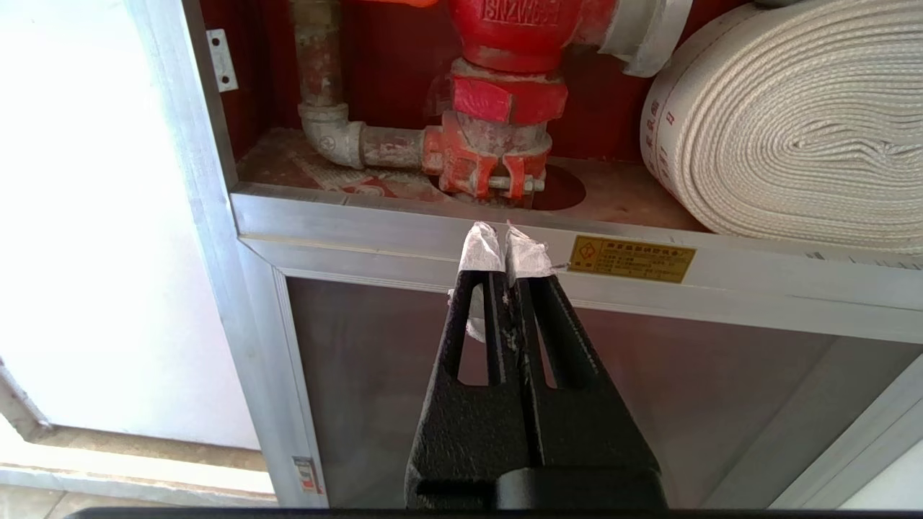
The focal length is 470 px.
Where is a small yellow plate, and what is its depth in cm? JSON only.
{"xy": [632, 258], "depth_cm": 34.7}
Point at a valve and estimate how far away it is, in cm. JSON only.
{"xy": [505, 107], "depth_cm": 33.0}
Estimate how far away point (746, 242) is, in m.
0.340
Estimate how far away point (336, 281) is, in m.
0.378
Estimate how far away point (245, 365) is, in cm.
46.0
